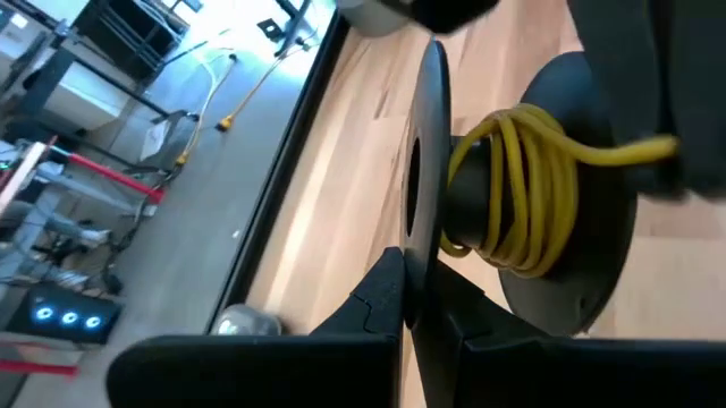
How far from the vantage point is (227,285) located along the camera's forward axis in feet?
1.242

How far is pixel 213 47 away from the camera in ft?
12.213

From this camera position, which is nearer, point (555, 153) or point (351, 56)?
point (555, 153)

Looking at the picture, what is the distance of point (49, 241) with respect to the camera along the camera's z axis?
2979mm

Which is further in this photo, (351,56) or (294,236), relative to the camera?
(351,56)

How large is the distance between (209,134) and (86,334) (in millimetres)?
1569

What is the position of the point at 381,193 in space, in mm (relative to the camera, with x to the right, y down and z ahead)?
(14, -13, 337)

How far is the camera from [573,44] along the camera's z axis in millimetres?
288

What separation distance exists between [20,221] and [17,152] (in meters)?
0.488

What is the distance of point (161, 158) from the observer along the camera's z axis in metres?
3.044

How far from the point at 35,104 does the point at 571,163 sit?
3427 millimetres

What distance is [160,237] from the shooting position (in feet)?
8.268

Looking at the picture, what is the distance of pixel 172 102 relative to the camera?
355.2 centimetres

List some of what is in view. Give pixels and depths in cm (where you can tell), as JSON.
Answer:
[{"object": "black spool", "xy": [584, 227], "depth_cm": 8.8}, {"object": "strand", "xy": [631, 150]}]

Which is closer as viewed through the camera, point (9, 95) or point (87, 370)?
point (87, 370)

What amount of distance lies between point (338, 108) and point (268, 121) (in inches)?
81.67

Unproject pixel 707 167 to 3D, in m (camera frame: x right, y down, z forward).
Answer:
(0.046, -0.005, 0.049)

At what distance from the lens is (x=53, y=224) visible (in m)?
2.807
